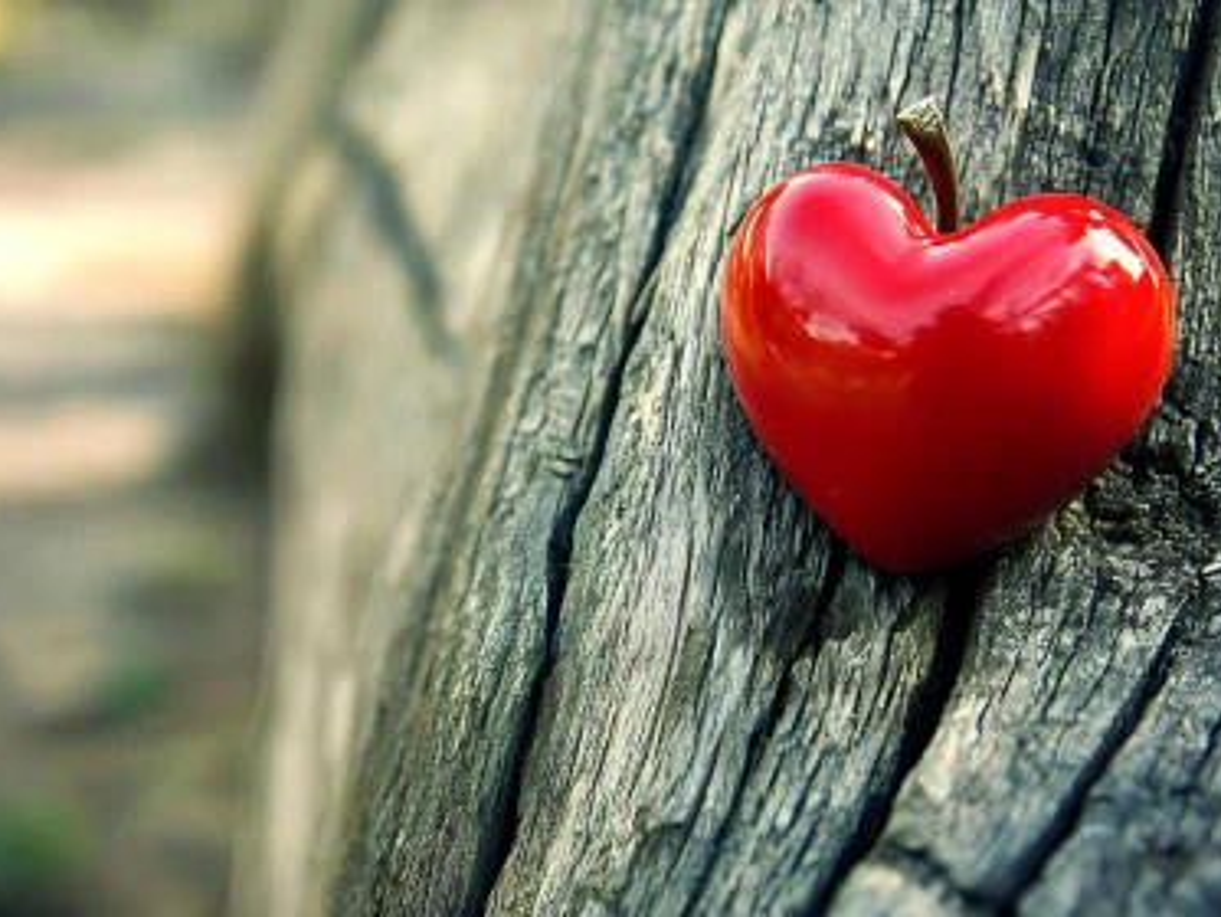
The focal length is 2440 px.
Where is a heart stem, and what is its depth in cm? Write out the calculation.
Location: (934, 158)
Edges: (918, 103), (954, 230)
Span in the image = √((954 - 918)² + (230 - 103)²) = 132 px
Physical span ≈ 1.2 cm
Distance = focal length · physical span / span in the image = 2440 · 1.2 / 132 = 22.2 cm
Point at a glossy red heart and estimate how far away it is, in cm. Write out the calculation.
Location: (941, 358)
Edges: (725, 338), (1166, 374)
Span in the image = √((1166 - 725)² + (374 - 338)²) = 442 px
Physical span ≈ 3.9 cm
Distance = focal length · physical span / span in the image = 2440 · 3.9 / 442 = 21.5 cm
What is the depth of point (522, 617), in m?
0.24
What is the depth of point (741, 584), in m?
0.23
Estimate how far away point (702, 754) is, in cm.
21.8
